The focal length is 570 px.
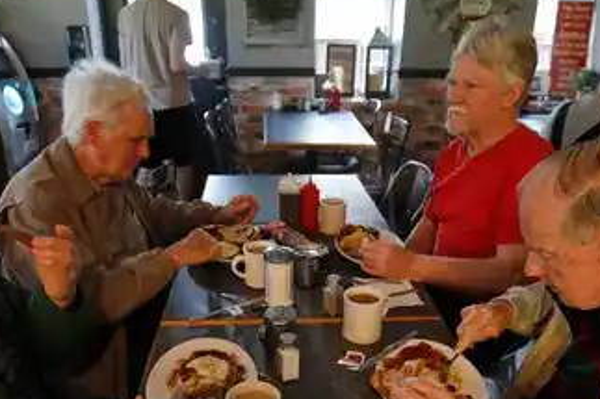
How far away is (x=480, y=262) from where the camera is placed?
1.59 meters

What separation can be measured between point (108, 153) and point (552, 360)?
136 centimetres

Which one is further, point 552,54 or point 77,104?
point 552,54

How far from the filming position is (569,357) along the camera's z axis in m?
1.18

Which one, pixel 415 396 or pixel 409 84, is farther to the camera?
pixel 409 84

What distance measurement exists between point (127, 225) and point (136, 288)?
437mm

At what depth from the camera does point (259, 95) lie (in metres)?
5.58

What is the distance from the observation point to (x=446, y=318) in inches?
71.0

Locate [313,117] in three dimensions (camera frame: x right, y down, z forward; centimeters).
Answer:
(11, -64, 482)

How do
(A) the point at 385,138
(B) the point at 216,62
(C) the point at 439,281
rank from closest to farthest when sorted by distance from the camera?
(C) the point at 439,281 < (A) the point at 385,138 < (B) the point at 216,62

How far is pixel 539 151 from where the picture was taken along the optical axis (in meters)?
1.69

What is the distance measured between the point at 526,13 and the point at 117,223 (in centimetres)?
483

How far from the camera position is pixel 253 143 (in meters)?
5.69

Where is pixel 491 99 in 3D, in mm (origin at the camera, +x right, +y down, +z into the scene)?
(553, -280, 1705)

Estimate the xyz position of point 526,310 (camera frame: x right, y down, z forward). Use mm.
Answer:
(555, 275, 1375)

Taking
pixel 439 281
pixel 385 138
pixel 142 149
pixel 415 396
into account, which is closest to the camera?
pixel 415 396

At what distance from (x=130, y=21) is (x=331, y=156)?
1.80 metres

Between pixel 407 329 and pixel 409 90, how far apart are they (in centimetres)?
455

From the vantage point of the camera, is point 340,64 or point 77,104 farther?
point 340,64

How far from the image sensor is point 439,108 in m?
5.79

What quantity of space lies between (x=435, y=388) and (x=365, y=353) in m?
0.36

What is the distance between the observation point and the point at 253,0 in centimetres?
528

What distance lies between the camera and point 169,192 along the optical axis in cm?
367
